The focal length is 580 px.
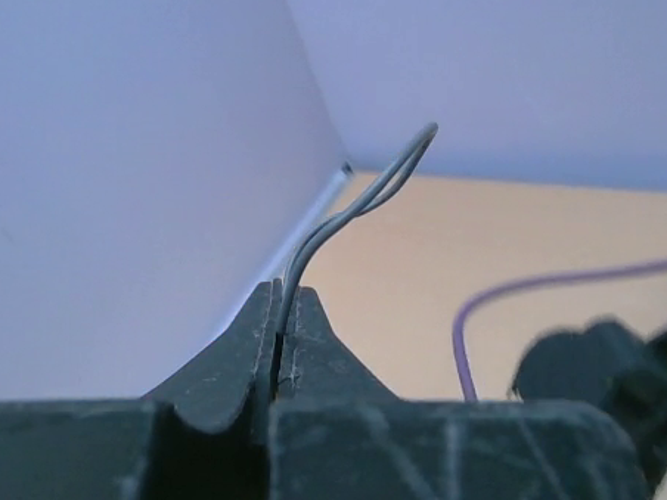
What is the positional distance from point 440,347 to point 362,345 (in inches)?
3.97

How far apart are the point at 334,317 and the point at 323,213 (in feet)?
0.777

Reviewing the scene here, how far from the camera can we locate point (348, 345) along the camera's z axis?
2.478 feet

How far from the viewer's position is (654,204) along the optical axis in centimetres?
76.0

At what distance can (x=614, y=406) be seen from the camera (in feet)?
1.066

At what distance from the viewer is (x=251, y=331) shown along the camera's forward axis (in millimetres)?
106

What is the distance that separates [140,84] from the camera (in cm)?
67.7

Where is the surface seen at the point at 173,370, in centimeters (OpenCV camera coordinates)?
(-22.3, 16.8, 79.9)

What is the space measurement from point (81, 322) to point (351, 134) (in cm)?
55.0

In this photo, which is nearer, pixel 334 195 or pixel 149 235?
pixel 149 235

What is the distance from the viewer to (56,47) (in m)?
0.584

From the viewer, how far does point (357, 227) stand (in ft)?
3.011

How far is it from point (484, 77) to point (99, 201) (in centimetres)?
53.4

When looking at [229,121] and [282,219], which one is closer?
[229,121]

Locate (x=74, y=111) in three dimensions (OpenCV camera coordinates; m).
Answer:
(-0.283, -0.152, 0.613)

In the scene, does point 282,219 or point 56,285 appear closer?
point 56,285

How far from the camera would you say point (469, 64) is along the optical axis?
0.795 m
